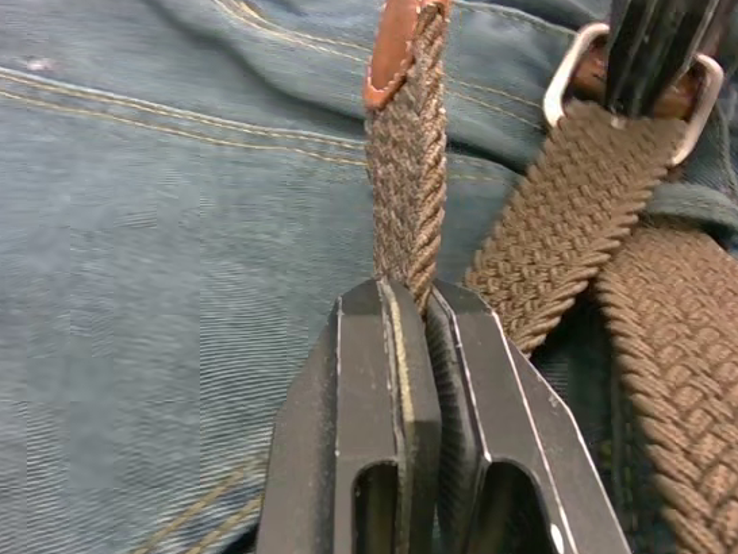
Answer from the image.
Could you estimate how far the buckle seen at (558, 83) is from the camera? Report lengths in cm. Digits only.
16.5
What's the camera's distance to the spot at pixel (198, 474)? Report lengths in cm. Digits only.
10.6
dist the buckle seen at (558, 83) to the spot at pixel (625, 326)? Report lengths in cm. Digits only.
9.8
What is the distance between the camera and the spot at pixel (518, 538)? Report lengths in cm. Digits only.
5.7
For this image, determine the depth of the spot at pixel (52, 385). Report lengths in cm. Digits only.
12.4
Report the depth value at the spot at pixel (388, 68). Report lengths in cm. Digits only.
10.3
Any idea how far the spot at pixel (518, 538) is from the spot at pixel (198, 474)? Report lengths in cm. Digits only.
7.1
